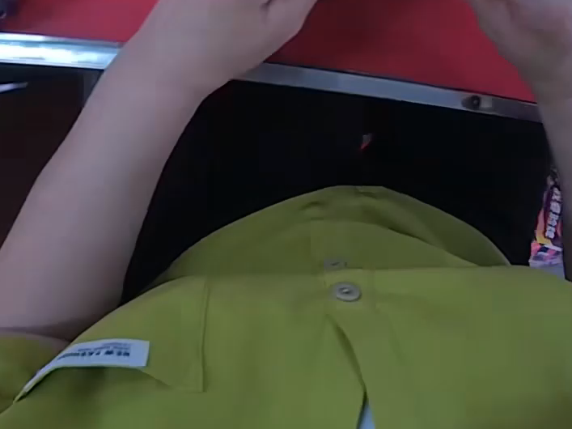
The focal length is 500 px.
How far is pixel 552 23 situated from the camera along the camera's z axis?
0.600ft

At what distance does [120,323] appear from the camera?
0.188 metres

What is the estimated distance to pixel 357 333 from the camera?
0.191m

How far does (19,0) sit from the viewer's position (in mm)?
275

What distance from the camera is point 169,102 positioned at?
0.716ft

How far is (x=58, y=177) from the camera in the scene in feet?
0.817
